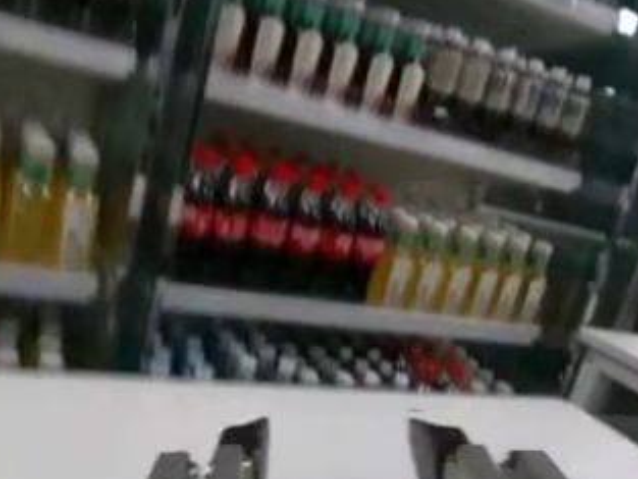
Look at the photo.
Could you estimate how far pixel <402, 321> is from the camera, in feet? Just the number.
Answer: 4.4
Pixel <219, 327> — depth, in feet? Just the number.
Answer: 4.5
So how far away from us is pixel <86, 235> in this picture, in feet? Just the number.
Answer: 3.5
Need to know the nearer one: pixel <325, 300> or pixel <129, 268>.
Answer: pixel <129, 268>
